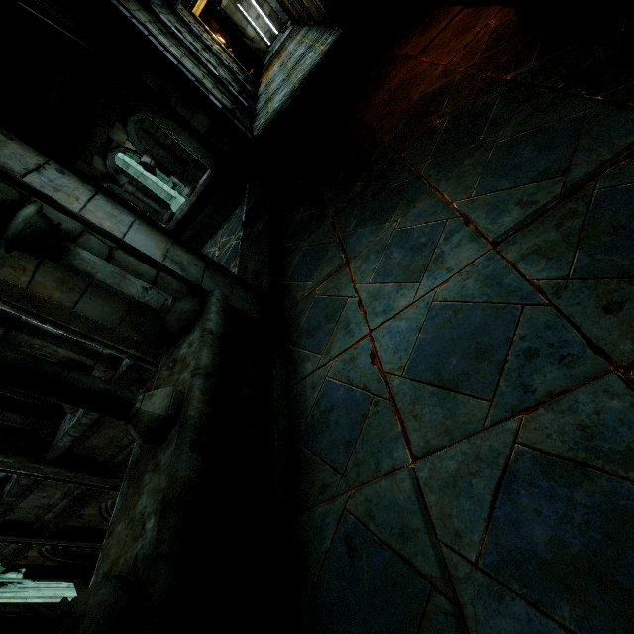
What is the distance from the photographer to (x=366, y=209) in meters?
3.38

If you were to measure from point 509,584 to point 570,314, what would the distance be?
1.16 m

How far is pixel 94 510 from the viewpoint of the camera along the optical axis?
6.26m

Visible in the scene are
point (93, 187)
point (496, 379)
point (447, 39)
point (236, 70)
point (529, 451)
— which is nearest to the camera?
point (529, 451)

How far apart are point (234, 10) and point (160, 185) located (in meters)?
18.6

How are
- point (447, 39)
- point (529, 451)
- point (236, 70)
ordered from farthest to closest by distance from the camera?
point (236, 70), point (447, 39), point (529, 451)

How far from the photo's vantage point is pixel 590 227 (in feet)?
5.34

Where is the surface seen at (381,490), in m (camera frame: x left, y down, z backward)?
(-0.35, 0.93, -1.69)

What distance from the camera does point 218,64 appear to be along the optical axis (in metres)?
10.9

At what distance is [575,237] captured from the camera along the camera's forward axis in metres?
1.66

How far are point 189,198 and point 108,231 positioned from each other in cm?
615

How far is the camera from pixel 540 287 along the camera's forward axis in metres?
1.66

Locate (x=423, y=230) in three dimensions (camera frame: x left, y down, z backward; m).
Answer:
(-0.85, -0.69, -2.53)

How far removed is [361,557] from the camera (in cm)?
160

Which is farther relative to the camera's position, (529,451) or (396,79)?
(396,79)

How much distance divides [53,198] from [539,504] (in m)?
3.24

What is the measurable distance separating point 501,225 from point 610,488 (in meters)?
1.46

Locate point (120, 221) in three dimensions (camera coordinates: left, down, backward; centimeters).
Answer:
(161, -78, -260)

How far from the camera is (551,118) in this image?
212 cm

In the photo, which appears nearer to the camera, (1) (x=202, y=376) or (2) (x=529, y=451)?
(2) (x=529, y=451)

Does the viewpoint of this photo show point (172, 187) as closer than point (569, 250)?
No

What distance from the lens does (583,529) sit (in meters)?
1.11

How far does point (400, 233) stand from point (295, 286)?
51.5 inches
